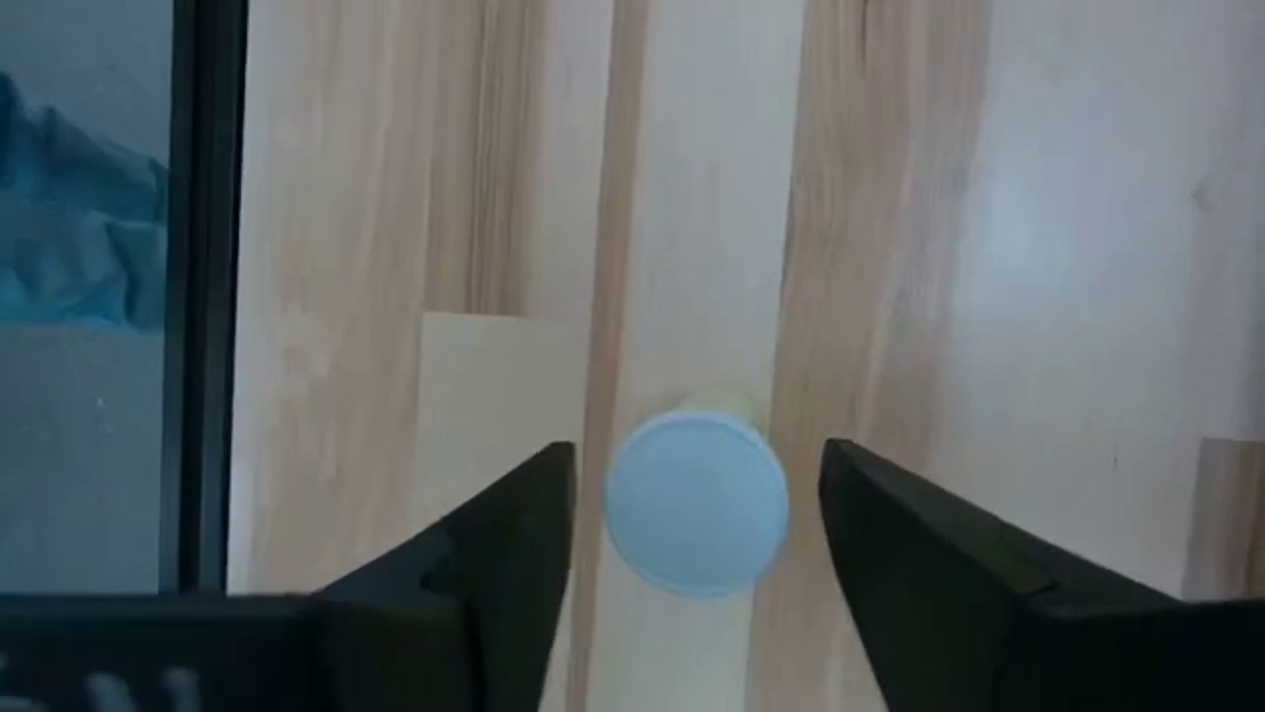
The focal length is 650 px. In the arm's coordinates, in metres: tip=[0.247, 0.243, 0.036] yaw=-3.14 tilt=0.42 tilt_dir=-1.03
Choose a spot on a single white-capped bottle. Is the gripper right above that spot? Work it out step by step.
Single white-capped bottle: at (692, 503)
Going straight down, the gripper lands at: (707, 468)
Gap right in the picture ~ 0.001 m
Gap up in the picture ~ -0.001 m
Picture right, in the arm's axes = (cos(yaw), sin(yaw)) = (cos(-3.14), sin(-3.14)) = (-1.000, -0.002)
Picture up, in the arm's axes = (-sin(yaw), cos(yaw)) = (0.002, -1.000)
Move = gap right * picture right + gap up * picture up = 0.001 * (-1.000, -0.002) + (-0.001) * (0.002, -1.000) = (-0.001, 0.001) m
Goal = tip + move = (0.247, 0.243) + (-0.001, 0.001) = (0.246, 0.244) m
Distance to move = sqrt((-0.001)**2 + 0.001**2) = 0.001 m
Lined up (within 0.02 m)? 0.001 < 0.02, so yes
